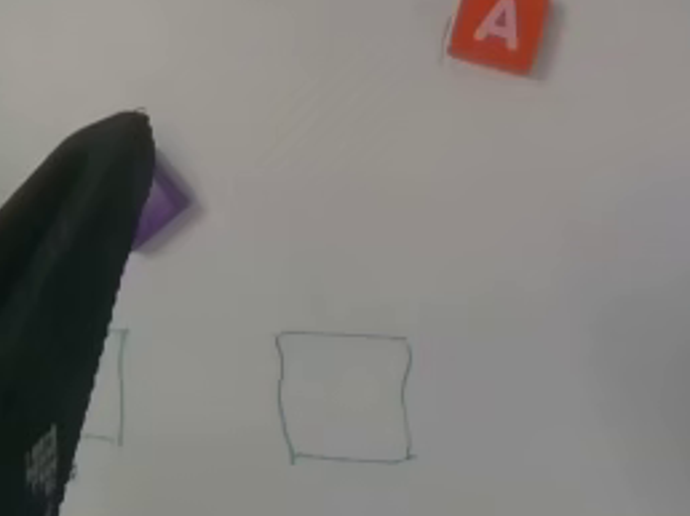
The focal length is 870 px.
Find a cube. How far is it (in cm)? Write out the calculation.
Position in the image: (506, 6)
Edge pixels: (459, 12), (541, 36)
Size in pixels = sqrt((541 - 459)^2 + (36 - 12)^2) = 85 px
Real size: about 3.0 cm
Depth = focal length * real size / size in pixels = 870 * 3.0 / 85 = 30.7 cm
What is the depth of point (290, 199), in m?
0.328
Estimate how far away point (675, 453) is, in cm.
31.9
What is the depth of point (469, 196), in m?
0.323
